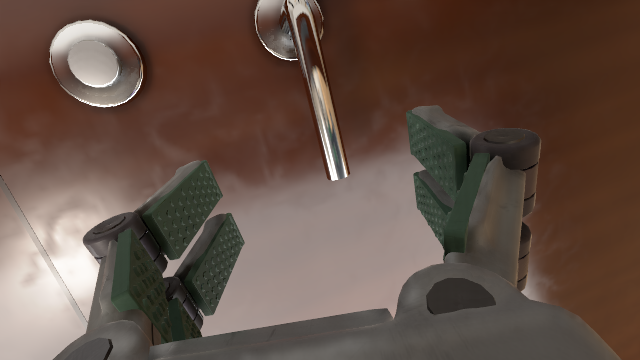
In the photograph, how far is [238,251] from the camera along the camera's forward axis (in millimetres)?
143

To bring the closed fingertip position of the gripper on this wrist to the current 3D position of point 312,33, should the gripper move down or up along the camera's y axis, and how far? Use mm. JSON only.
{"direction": "up", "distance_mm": 100}

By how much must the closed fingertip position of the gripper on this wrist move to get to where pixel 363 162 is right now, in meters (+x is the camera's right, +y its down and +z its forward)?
(0.044, -0.023, 0.143)

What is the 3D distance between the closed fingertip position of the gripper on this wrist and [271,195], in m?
0.138

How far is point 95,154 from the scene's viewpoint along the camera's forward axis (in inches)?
8.76

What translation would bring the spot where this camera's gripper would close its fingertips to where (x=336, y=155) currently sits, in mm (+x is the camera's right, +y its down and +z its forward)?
(14, -23, 72)

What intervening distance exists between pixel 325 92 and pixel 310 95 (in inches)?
0.41

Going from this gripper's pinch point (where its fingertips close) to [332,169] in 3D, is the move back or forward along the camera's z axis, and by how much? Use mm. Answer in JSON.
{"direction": "forward", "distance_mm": 75}

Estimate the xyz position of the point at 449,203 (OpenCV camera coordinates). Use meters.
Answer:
(0.048, 0.009, 0.105)

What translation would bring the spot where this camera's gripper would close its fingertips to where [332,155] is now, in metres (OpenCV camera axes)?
(0.011, -0.023, 0.072)

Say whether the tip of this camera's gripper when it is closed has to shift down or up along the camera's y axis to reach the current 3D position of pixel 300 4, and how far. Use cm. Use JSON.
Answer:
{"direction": "up", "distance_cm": 11.6}

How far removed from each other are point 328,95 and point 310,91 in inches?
0.49

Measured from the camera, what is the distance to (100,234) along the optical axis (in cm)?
8.3

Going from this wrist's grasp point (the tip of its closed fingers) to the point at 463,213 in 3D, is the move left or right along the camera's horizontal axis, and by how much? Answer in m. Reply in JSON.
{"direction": "right", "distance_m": 0.029}

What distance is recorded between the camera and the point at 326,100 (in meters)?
0.191

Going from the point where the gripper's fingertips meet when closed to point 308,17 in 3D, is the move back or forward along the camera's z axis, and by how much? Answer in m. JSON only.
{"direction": "forward", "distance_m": 0.048}

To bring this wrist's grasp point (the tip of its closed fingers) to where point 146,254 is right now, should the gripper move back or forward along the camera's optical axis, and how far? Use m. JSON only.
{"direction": "back", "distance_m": 0.046}

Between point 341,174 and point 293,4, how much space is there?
0.115 metres

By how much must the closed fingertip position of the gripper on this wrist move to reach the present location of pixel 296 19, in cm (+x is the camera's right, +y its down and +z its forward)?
(-1.3, -10.7, 4.8)

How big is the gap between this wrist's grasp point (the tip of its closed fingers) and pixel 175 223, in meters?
0.058
